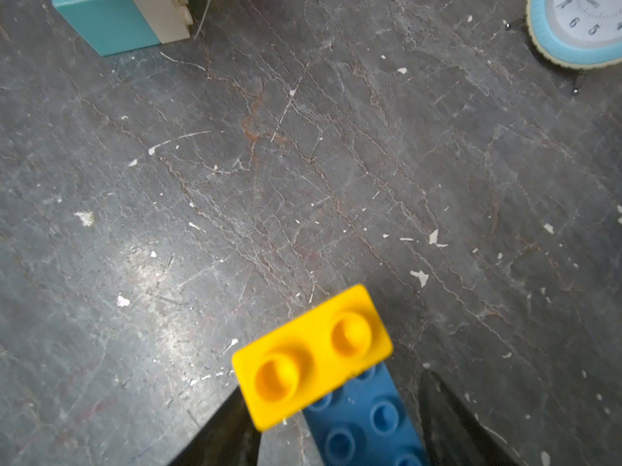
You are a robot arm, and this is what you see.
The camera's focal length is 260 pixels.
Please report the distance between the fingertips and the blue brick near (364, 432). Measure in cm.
1.6cm
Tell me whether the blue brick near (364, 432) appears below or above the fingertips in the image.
below
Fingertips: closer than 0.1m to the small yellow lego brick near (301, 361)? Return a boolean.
true
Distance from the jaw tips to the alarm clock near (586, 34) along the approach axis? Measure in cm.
12.3cm
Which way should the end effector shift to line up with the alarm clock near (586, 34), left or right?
right
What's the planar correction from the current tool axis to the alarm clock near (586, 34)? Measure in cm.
right by 13.9cm; up by 11.6cm
